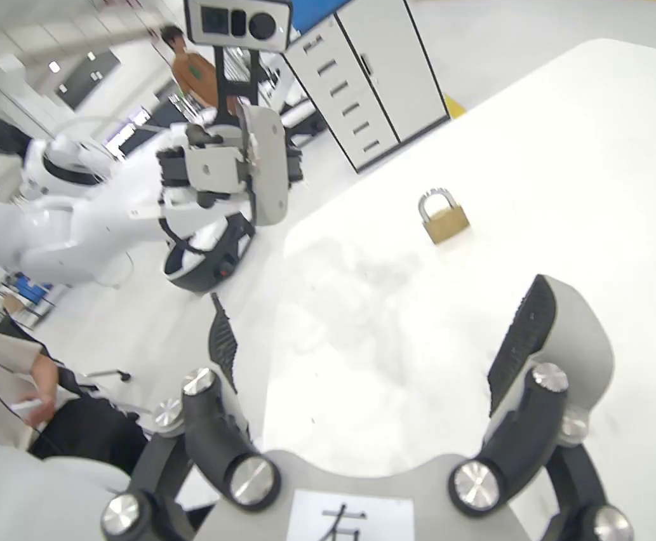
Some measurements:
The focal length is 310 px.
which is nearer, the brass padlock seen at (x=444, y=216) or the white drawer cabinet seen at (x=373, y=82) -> brass padlock
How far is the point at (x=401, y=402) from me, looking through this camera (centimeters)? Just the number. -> 24.3
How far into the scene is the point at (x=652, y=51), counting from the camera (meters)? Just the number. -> 0.305
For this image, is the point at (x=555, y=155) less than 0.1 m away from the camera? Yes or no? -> no
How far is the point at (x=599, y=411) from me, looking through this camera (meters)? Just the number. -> 0.159
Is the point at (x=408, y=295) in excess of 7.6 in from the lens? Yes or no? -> yes
